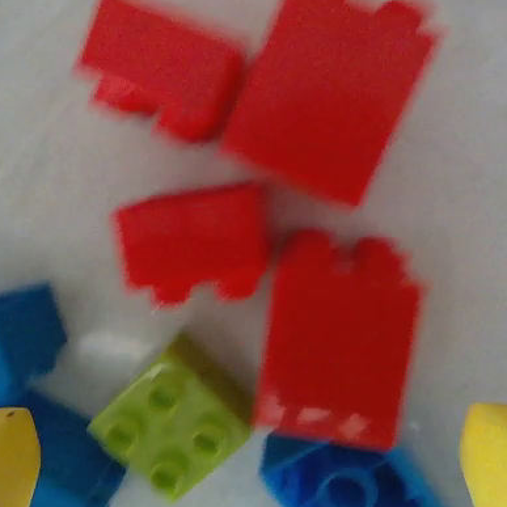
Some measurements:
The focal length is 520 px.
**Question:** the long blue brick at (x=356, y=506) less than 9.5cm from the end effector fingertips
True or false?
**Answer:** true

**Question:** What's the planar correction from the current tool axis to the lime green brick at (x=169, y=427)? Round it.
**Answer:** 2cm to the left / 3cm down

